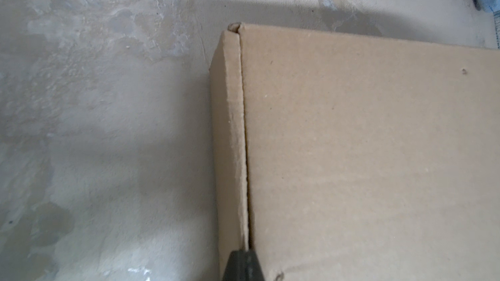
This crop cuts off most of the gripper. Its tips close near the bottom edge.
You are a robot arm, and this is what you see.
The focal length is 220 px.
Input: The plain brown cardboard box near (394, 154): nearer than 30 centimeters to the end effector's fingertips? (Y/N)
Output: Y
